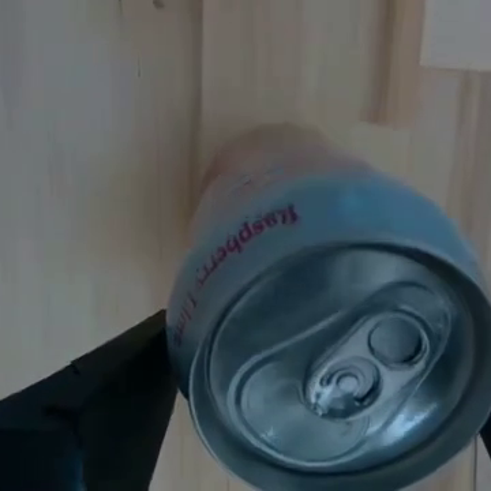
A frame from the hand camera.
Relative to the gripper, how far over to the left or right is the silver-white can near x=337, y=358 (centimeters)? It comes to 0.2 centimetres right.
